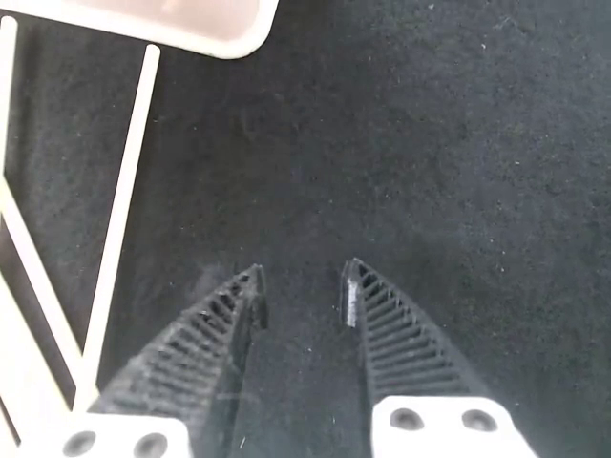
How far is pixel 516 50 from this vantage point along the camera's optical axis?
18.4 cm

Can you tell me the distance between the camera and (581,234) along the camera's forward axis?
0.552ft

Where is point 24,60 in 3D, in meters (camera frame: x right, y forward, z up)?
(-0.119, 0.188, 0.071)

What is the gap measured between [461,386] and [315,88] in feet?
0.440

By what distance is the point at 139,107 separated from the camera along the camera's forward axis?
0.183 metres

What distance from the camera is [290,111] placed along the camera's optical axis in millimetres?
181

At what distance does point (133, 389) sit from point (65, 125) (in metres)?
0.138

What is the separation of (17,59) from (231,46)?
9.3 cm

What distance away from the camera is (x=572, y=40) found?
0.184 meters

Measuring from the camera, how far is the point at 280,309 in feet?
0.545

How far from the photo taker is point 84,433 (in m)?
0.075

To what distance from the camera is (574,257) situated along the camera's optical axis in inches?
6.57

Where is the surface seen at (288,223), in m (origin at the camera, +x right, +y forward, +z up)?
(-0.004, 0.172, 0.000)

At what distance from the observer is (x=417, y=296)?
0.166m

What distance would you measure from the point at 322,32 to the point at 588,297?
15.0cm

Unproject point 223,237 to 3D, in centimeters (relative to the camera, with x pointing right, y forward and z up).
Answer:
(-3.0, 17.2, -0.6)

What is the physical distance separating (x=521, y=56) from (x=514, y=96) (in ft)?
0.062

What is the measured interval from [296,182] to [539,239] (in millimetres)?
97
